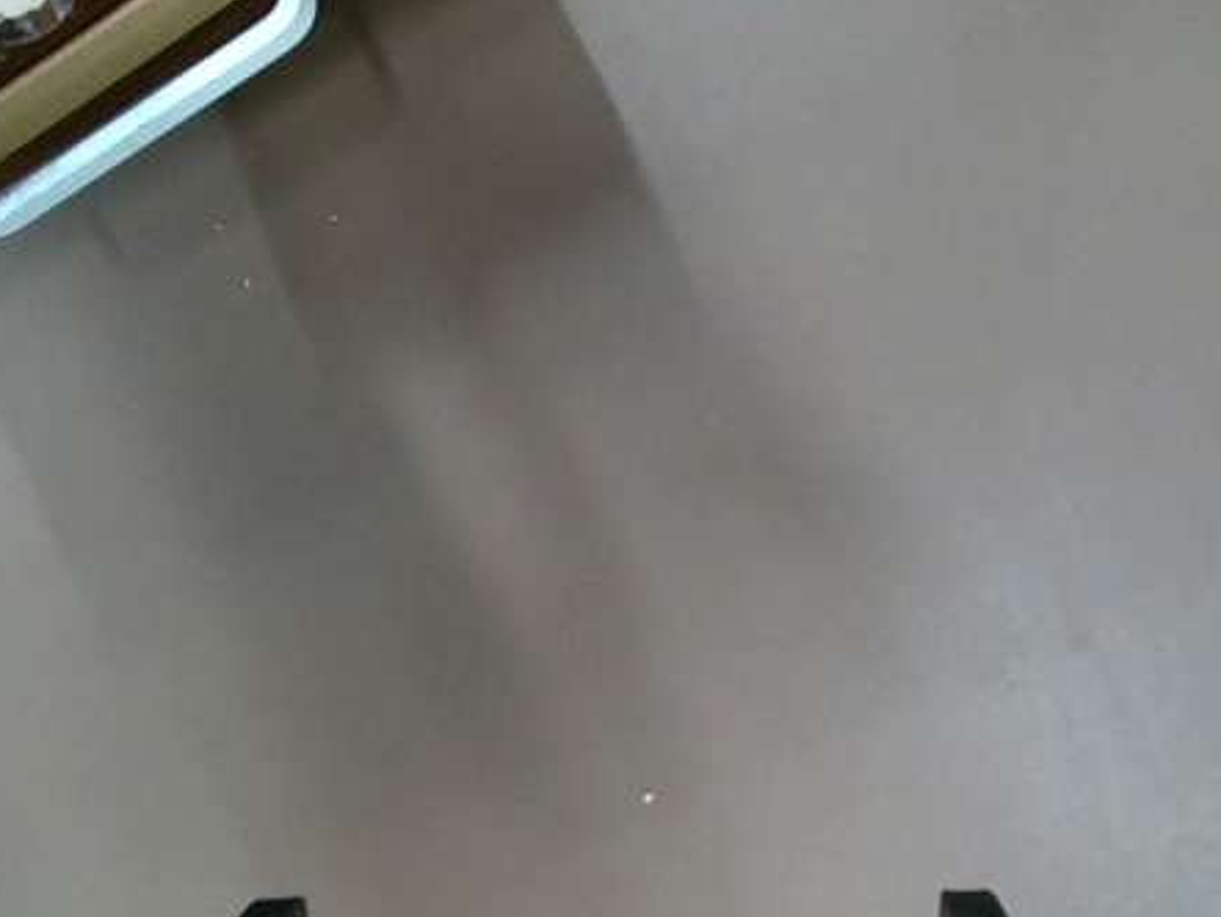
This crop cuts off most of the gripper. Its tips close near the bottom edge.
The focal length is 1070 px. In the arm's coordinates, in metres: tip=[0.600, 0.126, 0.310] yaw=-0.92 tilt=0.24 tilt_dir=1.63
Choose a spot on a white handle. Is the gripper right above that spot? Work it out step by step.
White handle: at (288, 20)
Where the gripper would land: (807, 669)
Offset right in the picture: about -0.161 m
Offset up in the picture: about 0.237 m
Picture right, in the arm's axes = (cos(yaw), sin(yaw)) = (cos(-0.92), sin(-0.92)) = (0.606, -0.796)
Picture up, in the arm's axes = (-sin(yaw), cos(yaw)) = (0.796, 0.606)
Move = offset right * picture right + offset up * picture up = -0.161 * (0.606, -0.796) + 0.237 * (0.796, 0.606) = (0.091, 0.272) m
Goal = tip + move = (0.600, 0.126) + (0.091, 0.272) = (0.691, 0.398) m
Distance to move = sqrt(0.091^2 + 0.272^2) = 0.287 m
Lined up (within 0.02 m)? 0.287 >= 0.02, so no
